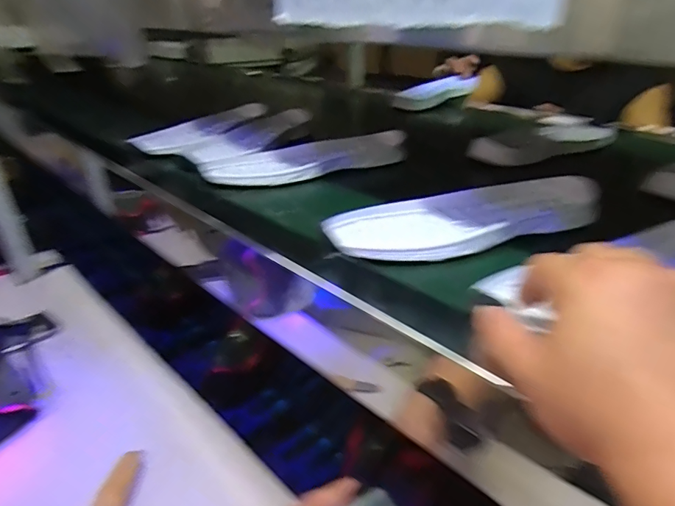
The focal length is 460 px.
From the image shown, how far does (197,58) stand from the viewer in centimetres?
221.8

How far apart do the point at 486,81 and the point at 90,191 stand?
1195 millimetres

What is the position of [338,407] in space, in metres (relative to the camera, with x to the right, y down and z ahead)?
(0.003, 0.241, 0.715)

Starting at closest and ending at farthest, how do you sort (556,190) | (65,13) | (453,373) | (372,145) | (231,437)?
(556,190)
(453,373)
(372,145)
(231,437)
(65,13)

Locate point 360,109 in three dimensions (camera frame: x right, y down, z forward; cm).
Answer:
(7.6, -46.0, 146.4)

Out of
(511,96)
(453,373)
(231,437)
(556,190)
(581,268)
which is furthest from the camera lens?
(511,96)

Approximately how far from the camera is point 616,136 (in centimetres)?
68.7

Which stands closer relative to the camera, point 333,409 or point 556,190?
point 556,190

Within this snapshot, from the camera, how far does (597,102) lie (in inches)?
53.82

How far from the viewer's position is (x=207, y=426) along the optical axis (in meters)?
0.688

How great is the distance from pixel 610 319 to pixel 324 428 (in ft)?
1.928

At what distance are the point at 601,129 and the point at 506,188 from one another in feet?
1.191

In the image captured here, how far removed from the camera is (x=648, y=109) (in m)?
1.286

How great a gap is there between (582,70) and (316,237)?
130.7cm

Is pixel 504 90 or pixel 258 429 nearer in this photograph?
pixel 258 429

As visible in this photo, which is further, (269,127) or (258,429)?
(269,127)

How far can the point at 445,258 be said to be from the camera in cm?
38.4

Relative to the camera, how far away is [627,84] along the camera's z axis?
1315mm

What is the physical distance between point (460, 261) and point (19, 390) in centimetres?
58.3

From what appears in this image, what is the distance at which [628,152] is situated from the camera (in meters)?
0.643

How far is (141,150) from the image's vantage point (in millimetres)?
665

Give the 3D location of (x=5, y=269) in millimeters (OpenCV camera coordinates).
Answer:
(-667, 34, 973)

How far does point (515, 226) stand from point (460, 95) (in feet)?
2.323
